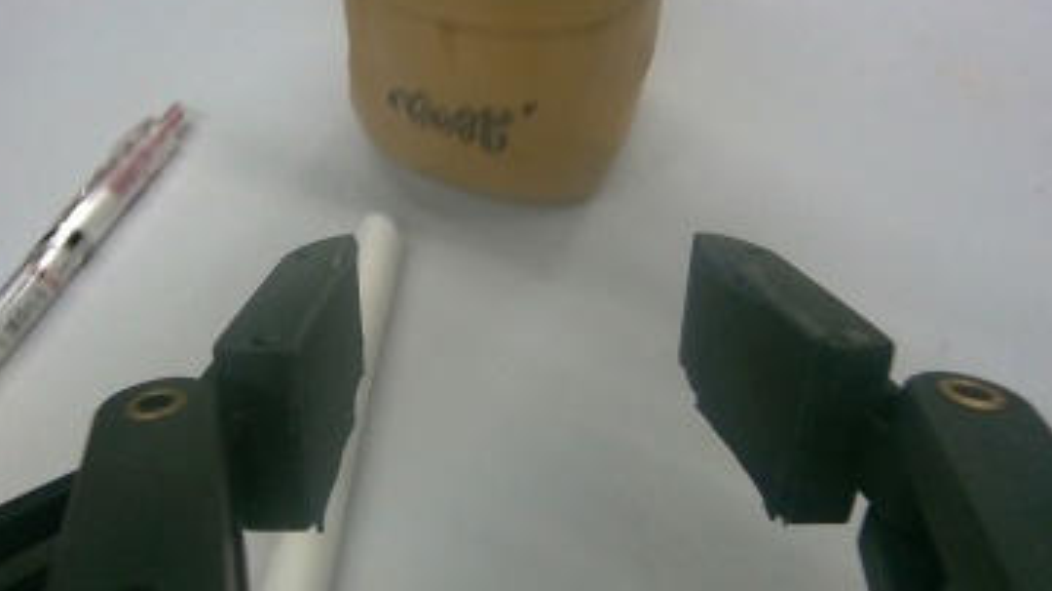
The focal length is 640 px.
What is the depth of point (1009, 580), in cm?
4.9
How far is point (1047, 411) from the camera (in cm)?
14.0
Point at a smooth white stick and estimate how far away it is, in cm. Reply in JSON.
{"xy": [311, 560], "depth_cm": 13.5}
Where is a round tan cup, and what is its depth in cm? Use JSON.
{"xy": [504, 59], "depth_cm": 13.5}
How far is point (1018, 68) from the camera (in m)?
0.19
